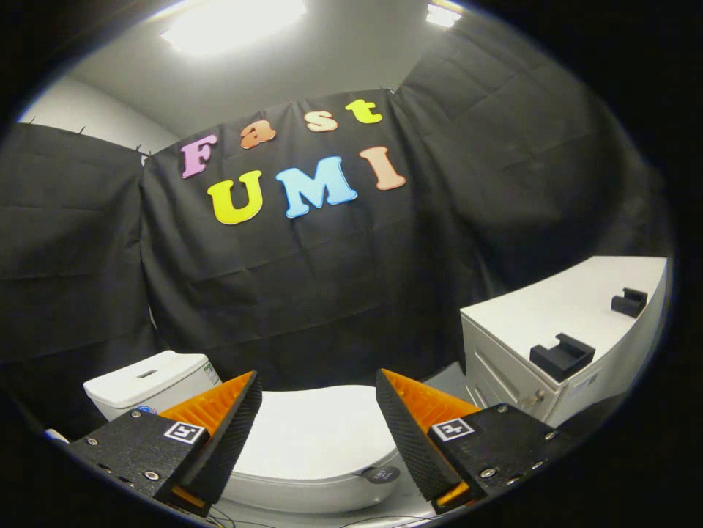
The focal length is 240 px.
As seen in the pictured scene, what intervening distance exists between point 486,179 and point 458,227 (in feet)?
1.08

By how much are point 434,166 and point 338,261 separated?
0.79 m

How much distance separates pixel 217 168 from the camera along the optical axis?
112.1 centimetres

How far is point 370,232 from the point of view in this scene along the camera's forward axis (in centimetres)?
117.5

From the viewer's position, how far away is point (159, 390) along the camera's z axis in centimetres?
30.6

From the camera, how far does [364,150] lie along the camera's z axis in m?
1.21

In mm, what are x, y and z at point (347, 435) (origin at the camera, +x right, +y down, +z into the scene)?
(5, 412, 384)

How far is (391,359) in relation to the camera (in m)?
1.16

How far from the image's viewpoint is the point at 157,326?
0.96 m

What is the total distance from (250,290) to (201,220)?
0.52 m

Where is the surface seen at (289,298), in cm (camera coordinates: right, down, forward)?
(-29.3, 19.0, 110.6)

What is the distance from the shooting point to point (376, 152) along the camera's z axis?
47.33 inches

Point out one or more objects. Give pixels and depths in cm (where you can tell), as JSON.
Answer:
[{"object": "white cistern", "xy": [146, 381], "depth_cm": 31.4}, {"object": "white cabinet", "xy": [569, 323]}, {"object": "dark sticker", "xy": [379, 475]}]

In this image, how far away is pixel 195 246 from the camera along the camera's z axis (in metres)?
1.05

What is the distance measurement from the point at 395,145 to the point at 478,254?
0.82 meters

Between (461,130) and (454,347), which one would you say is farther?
(454,347)
